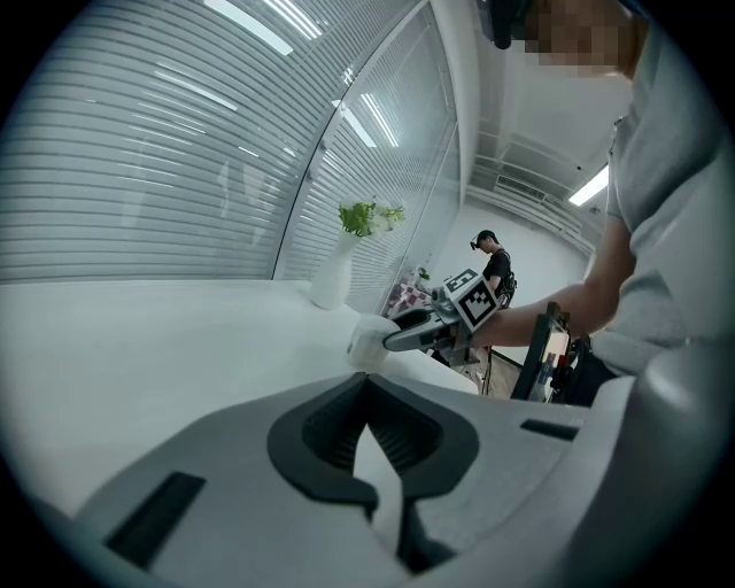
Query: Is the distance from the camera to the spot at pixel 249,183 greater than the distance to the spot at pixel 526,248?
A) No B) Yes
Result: A) No
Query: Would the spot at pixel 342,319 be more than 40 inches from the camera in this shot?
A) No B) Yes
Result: A) No
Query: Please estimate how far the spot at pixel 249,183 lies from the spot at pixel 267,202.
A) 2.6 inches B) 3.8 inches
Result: A) 2.6 inches
